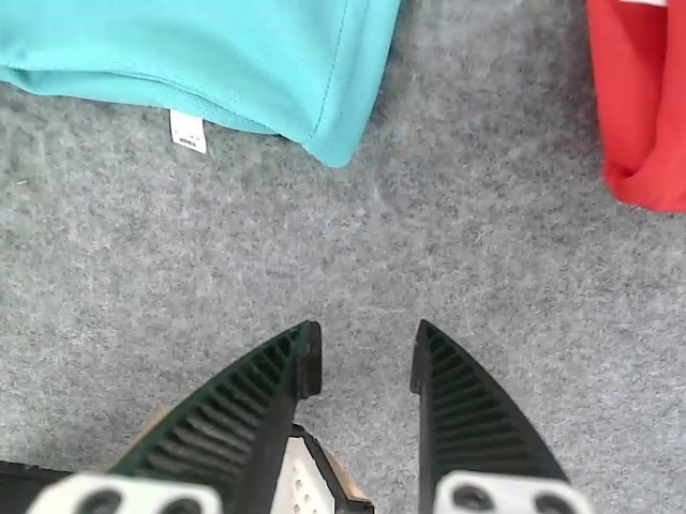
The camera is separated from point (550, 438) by 25.3 cm.
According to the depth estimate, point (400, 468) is 26.0 cm from the camera.
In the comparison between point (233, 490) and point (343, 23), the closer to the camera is point (233, 490).
